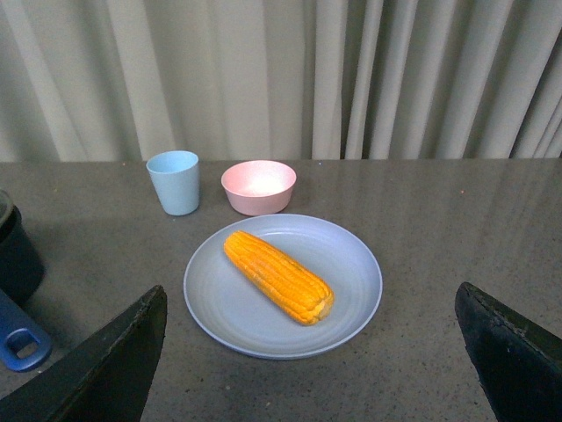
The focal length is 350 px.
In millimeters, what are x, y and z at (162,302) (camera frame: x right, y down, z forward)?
(-33, 24, 95)

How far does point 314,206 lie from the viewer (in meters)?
0.565

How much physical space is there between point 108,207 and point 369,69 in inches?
19.69

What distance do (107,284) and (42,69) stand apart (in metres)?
0.432

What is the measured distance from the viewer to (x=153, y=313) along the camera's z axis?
0.291 feet

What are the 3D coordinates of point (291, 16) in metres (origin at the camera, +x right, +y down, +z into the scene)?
(0.018, -0.333, 0.583)

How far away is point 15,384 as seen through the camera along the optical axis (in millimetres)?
316

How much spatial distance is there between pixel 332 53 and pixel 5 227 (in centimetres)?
52.6

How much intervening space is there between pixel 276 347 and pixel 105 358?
0.289m

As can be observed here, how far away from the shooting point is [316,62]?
61.2cm

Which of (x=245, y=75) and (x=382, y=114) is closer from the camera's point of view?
(x=245, y=75)

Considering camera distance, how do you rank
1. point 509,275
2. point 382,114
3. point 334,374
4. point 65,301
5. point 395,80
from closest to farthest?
1. point 334,374
2. point 65,301
3. point 509,275
4. point 395,80
5. point 382,114

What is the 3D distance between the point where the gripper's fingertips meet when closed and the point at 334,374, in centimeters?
25.7

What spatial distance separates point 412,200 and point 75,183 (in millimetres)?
597

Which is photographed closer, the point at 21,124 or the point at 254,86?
the point at 254,86

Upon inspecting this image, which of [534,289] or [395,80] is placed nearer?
[534,289]

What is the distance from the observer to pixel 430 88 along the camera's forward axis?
0.639 metres

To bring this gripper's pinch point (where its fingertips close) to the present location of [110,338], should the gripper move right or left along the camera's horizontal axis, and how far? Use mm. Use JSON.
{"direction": "left", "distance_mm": 45}

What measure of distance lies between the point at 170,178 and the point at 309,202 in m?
0.220

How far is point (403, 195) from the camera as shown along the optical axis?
593 millimetres

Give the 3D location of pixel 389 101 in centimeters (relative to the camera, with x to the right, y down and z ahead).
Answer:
(19.8, -20.8, 63.9)

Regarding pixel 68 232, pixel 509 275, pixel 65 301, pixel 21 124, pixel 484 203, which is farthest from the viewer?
pixel 21 124

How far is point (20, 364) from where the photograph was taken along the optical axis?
24.0 cm

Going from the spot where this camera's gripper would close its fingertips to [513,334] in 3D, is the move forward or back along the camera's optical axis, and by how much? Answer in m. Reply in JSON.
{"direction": "back", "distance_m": 0.023}

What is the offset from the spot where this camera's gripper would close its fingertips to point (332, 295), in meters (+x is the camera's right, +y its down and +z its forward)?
(0.044, 0.059, 0.254)

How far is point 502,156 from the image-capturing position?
0.708m

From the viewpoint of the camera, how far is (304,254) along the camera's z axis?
0.454 meters
